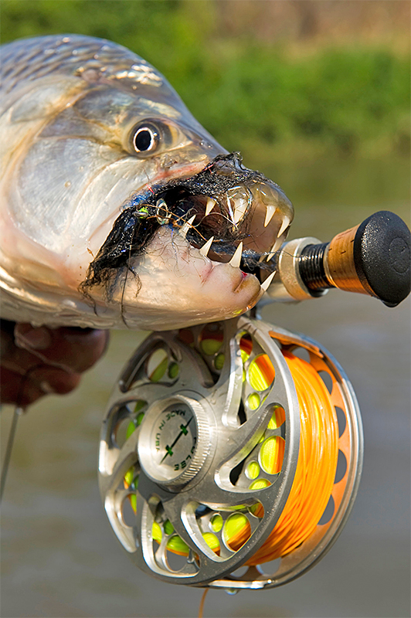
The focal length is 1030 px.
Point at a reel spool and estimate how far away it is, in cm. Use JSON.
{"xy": [226, 455], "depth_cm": 37.3}
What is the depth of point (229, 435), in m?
0.376
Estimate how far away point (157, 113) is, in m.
0.390
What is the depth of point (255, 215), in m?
0.353
